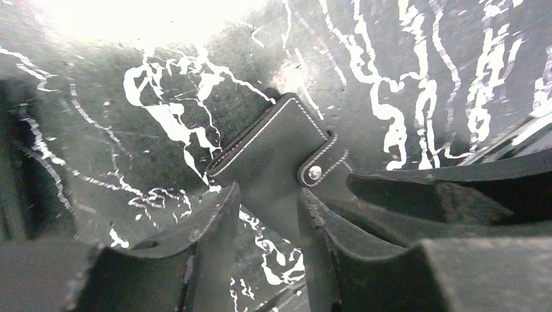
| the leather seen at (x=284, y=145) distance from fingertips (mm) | 46 |
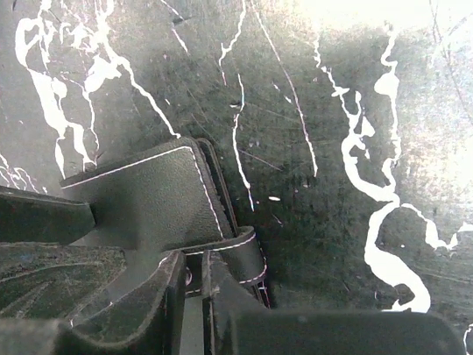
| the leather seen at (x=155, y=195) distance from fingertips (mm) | 30 |
